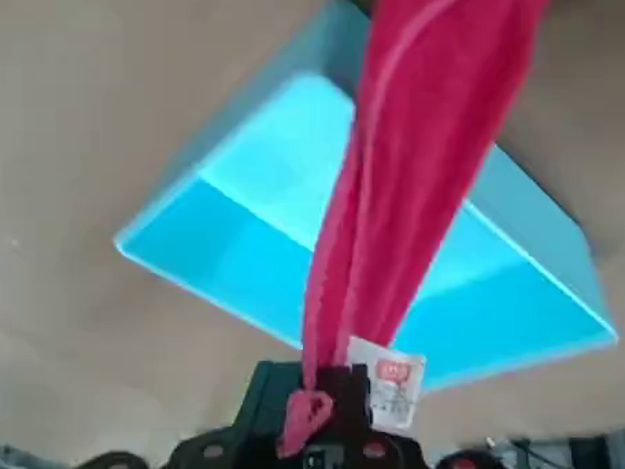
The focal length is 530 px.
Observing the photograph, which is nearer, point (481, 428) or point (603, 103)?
point (603, 103)

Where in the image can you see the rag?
[431, 121]

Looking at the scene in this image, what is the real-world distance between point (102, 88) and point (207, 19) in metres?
0.120

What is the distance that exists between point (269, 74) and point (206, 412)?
816 millimetres

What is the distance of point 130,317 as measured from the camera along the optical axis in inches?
29.43

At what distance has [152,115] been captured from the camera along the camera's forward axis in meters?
0.443

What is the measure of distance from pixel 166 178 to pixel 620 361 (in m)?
0.566

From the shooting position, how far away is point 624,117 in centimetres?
36.1

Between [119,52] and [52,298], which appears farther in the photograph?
[52,298]

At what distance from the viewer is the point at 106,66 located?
0.410m

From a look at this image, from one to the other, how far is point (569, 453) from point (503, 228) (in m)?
1.440

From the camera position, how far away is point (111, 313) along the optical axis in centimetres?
74.6

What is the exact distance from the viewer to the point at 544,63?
1.121 ft

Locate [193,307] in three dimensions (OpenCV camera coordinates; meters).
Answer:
(-0.151, 0.094, 0.692)

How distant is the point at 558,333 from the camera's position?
43.2cm

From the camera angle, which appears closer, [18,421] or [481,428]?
[481,428]

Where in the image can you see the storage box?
(246, 232)

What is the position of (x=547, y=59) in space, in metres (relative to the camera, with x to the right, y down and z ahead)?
(0.156, -0.116, 0.339)

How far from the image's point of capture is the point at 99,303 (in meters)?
0.729
